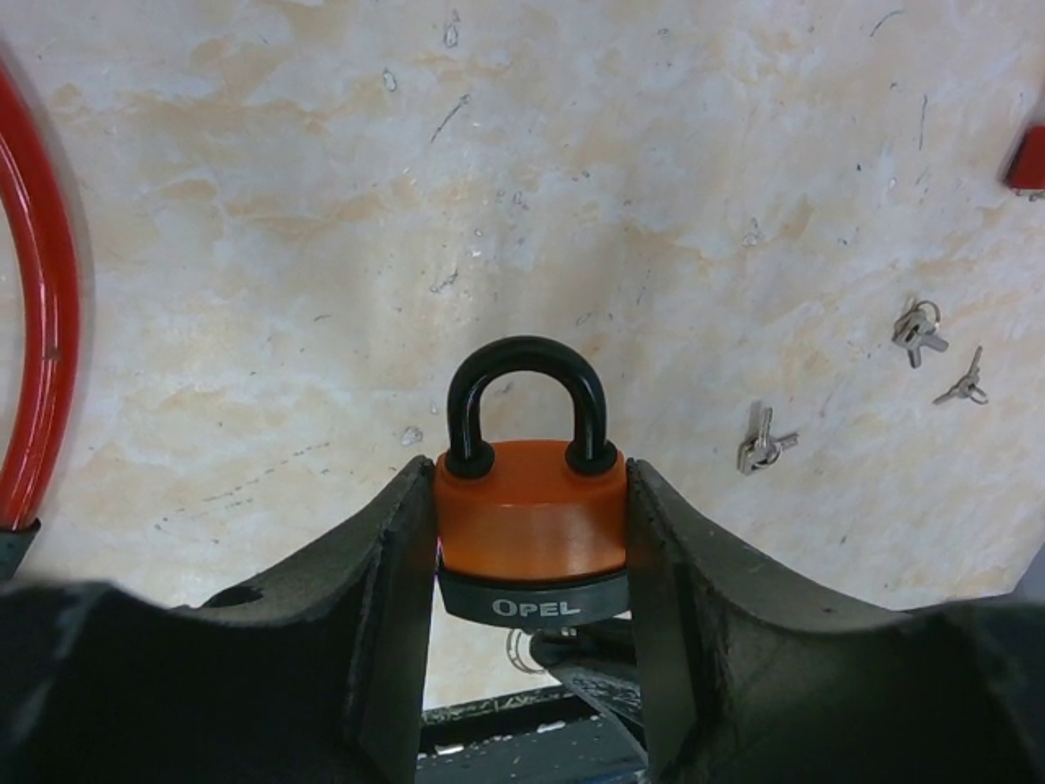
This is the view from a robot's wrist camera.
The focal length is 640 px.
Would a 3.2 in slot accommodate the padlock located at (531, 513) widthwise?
yes
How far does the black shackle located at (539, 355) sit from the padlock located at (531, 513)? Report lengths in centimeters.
3.2 cm
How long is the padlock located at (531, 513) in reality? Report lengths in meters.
0.061 m
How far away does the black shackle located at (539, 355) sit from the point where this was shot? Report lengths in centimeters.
12.1 cm
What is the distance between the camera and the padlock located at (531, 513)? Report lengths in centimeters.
12.7 cm
